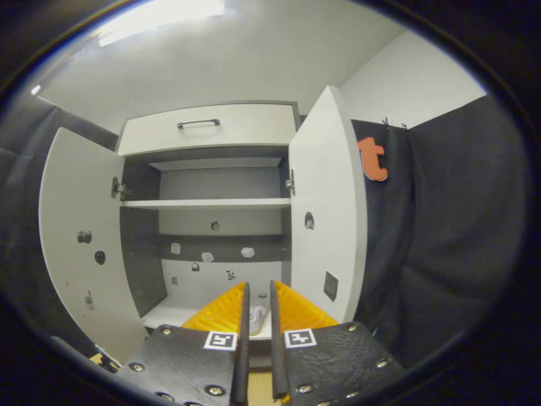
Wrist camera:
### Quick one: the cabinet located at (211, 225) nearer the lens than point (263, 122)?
no

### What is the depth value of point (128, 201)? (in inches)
around 15.6 in

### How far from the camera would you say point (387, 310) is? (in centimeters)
around 65.4 cm

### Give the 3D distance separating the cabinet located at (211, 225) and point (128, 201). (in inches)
around 13.5 in

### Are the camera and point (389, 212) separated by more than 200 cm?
no

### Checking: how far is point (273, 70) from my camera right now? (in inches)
around 72.0 in

